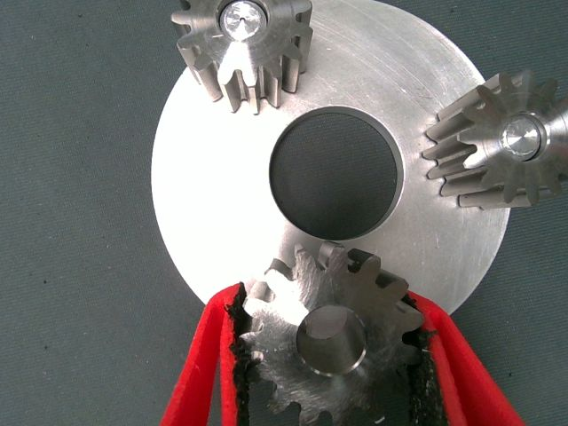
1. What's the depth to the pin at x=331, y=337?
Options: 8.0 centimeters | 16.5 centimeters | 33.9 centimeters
8.0 centimeters
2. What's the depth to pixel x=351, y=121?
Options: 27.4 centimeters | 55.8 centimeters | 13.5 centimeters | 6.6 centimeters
13.5 centimeters
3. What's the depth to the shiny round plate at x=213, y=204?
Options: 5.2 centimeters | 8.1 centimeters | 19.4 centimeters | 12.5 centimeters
12.5 centimeters
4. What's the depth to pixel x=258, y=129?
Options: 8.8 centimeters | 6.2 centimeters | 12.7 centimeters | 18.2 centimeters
12.7 centimeters
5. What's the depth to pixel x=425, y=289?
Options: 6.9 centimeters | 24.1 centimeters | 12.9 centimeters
12.9 centimeters
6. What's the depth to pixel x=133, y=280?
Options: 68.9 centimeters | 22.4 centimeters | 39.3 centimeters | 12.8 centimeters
12.8 centimeters
